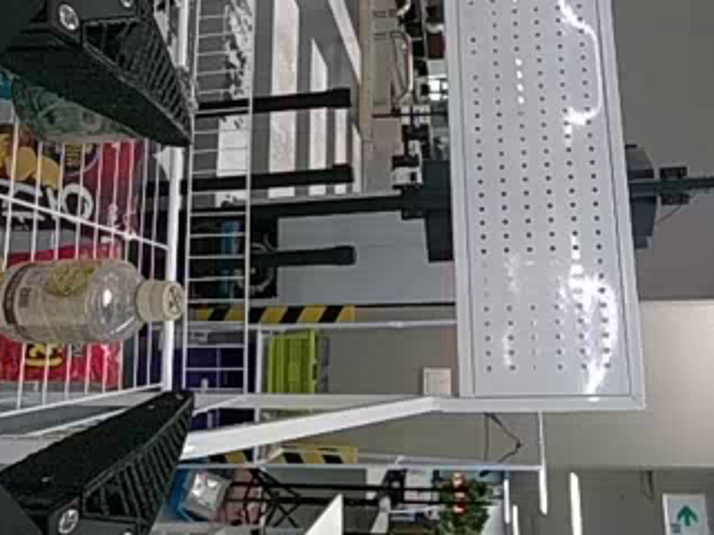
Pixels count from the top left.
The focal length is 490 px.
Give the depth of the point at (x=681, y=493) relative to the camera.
2608 mm
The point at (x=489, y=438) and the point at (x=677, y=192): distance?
1218 mm
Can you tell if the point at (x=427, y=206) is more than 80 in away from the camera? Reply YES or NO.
NO
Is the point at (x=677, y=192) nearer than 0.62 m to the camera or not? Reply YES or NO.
NO
